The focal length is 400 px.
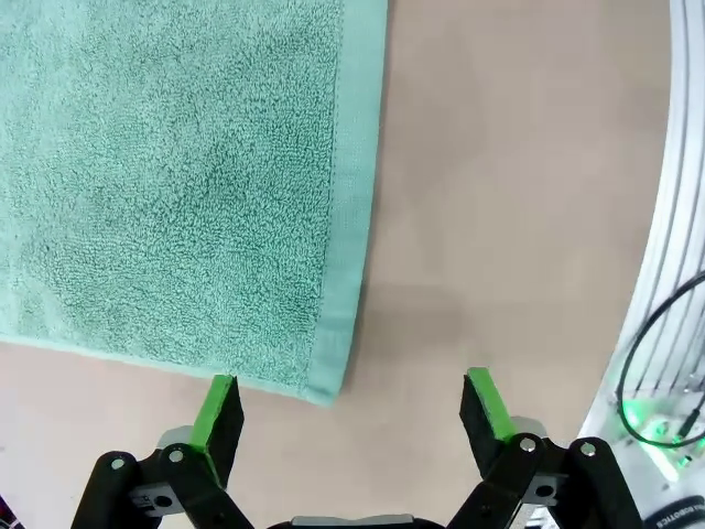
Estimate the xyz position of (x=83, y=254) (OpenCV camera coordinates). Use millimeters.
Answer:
(-142, -9, 178)

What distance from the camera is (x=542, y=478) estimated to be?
92 mm

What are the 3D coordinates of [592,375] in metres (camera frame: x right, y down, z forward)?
(0.128, 0.055, 0.181)

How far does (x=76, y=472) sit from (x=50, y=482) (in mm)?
73

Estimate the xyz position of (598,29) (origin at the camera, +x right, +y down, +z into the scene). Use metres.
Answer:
(0.105, -0.103, 0.123)

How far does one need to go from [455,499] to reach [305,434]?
109mm

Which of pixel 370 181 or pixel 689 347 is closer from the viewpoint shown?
pixel 370 181

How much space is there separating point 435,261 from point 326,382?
80 mm

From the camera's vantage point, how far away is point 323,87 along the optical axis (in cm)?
14.4

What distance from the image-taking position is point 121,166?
16.1cm

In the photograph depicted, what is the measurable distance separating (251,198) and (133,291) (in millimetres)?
83

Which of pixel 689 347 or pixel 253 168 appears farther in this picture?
pixel 689 347

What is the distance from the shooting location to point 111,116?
0.498ft

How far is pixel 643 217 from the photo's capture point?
150 millimetres

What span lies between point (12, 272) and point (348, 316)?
214mm

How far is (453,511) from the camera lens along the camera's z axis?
0.743 feet

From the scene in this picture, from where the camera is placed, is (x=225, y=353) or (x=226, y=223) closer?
(x=226, y=223)

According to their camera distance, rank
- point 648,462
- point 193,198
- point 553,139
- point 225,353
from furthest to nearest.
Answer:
point 648,462
point 225,353
point 193,198
point 553,139

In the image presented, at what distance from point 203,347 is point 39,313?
0.399ft

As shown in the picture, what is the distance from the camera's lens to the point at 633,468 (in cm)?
31.8

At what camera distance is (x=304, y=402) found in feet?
0.655

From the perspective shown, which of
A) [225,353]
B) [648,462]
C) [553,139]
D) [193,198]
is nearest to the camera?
[553,139]

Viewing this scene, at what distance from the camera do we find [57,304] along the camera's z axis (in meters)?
0.192
